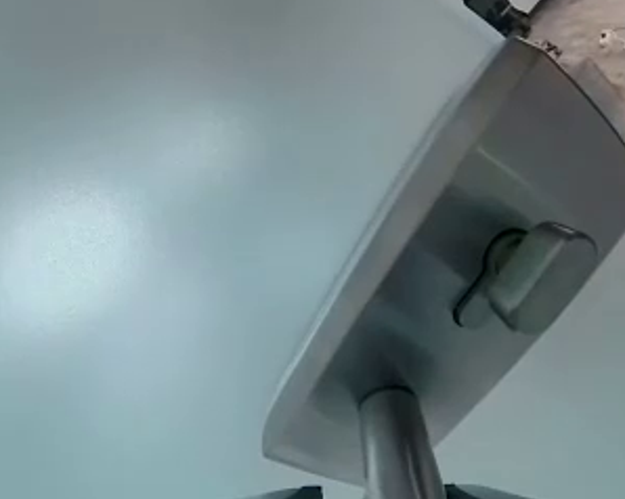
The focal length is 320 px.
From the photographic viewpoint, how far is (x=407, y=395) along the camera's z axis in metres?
0.094

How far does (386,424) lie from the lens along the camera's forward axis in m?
0.087

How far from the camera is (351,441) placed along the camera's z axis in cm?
9.8

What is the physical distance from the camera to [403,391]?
95mm

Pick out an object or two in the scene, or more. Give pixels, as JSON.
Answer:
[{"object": "lock plate", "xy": [477, 221]}]
